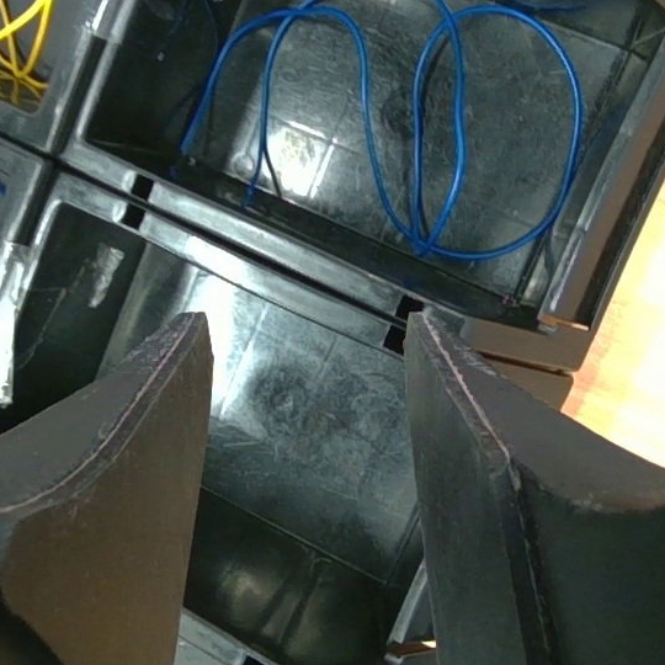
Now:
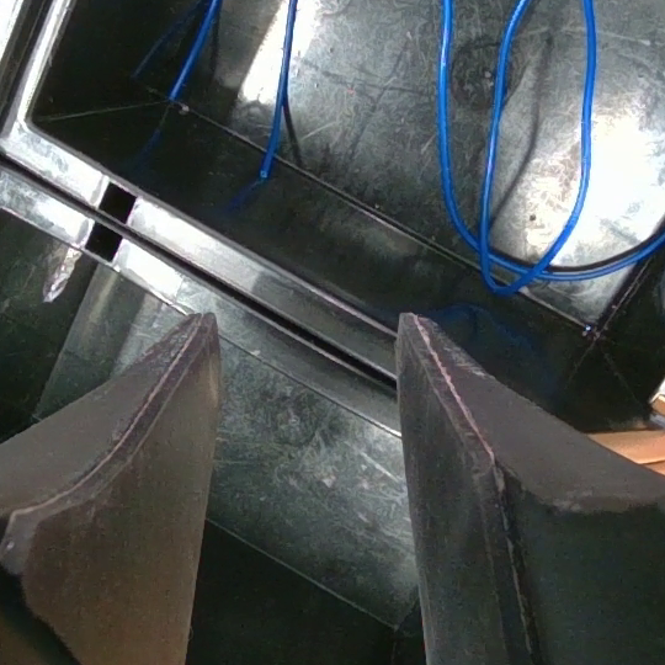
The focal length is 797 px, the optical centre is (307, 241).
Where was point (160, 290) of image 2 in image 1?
[174, 246]
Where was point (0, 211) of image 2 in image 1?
[63, 203]
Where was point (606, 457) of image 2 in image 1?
on the gripper
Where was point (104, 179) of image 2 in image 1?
[133, 172]
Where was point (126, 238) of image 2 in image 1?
[149, 212]
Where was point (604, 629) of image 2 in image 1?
on the gripper
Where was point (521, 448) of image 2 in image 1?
on the gripper
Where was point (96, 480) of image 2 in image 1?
on the gripper
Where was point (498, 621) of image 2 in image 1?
on the gripper
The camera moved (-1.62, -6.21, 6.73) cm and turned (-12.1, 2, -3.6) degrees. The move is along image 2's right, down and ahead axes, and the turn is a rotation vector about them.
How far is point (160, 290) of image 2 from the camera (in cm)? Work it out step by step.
In image 1: (174, 246)
Lens distortion: small
With the camera's turn undone = (174, 246) rotated by (12.1, -2, 3.6) degrees = (147, 65)
Disparity in y = 65 − 290 = -225 px
Pixels from centre = 65 − 241 = -176 px
Depth = (focal length × move down − pixels from centre × move ahead) / disparity = (797 × (-6.21) − (-176) × 6.73) / (-225) = (-4949.37 − (-1184.48)) / (-225) = -3764.89 / (-225) = 16.7 cm
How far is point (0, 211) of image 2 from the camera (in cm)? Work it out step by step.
In image 1: (63, 203)
Lens distortion: small
With the camera's turn undone = (63, 203) rotated by (12.1, -2, 3.6) degrees = (31, 11)
Disparity in y = 11 − 211 = -200 px
Pixels from centre = 11 − 241 = -230 px
Depth = (focal length × move down − pixels from centre × move ahead) / disparity = (797 × (-6.21) − (-230) × 6.73) / (-200) = (-4949.37 − (-1547.9)) / (-200) = -3401.47 / (-200) = 17.0 cm
